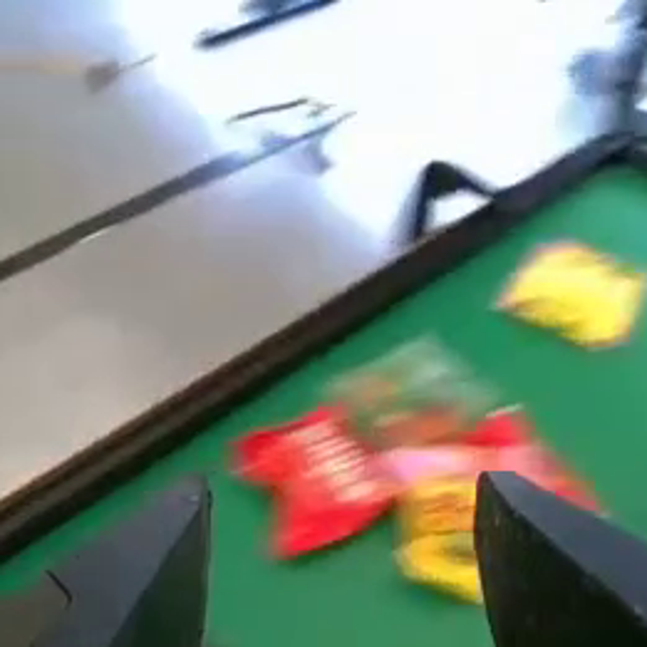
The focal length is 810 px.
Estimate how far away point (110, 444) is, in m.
0.420
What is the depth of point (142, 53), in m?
2.748
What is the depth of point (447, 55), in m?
2.753
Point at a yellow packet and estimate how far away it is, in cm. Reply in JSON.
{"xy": [576, 291], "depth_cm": 51.5}
